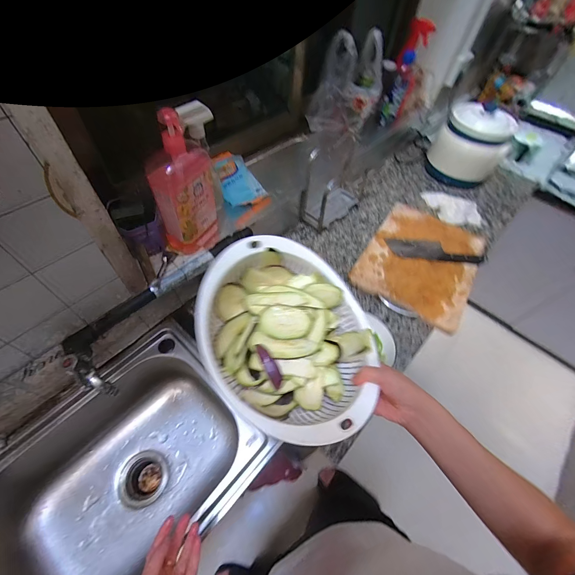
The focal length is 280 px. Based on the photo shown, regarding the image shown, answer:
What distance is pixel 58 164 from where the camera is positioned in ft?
1.117

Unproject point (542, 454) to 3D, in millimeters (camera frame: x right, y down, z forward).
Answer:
(1089, 716, 1213)

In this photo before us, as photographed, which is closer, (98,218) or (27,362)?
(98,218)

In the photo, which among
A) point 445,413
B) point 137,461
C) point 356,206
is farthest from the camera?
point 356,206

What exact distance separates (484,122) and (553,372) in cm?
119.0

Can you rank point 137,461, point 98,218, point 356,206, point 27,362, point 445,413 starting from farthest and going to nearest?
point 356,206, point 137,461, point 27,362, point 98,218, point 445,413

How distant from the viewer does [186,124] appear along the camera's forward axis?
1.748ft

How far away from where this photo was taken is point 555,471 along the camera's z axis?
1.183 meters

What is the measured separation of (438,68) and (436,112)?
0.567 feet

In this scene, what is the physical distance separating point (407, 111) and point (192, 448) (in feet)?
4.206

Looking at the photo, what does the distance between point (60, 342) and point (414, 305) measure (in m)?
0.743

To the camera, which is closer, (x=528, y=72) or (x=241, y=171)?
(x=241, y=171)

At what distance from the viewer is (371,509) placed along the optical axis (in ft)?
3.405

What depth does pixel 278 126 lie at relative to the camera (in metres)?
0.829

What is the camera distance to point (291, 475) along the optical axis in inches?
42.58

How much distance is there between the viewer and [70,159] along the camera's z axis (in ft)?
1.150

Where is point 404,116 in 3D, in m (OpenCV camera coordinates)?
(0.429, -0.628, 1.043)

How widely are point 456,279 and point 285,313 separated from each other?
582 millimetres

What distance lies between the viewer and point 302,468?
109.6 centimetres

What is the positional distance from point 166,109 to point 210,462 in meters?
0.717

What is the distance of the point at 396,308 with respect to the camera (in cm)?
71.3

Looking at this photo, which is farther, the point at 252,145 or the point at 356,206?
the point at 356,206

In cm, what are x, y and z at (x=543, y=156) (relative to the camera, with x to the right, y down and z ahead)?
(100.5, -51.4, 111.3)
